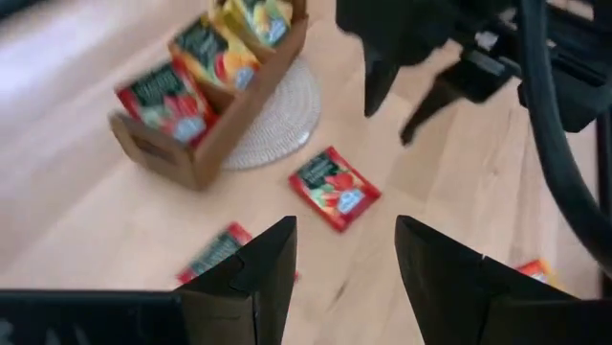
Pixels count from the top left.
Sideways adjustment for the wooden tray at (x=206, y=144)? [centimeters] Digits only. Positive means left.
+9.5
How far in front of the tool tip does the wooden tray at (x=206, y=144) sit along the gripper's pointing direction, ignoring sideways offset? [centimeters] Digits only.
15.2
